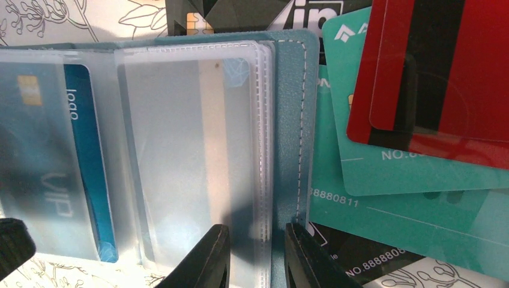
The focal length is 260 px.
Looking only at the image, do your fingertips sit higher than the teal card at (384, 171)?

no

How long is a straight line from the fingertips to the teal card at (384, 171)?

49 mm

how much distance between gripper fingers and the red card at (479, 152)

72 mm

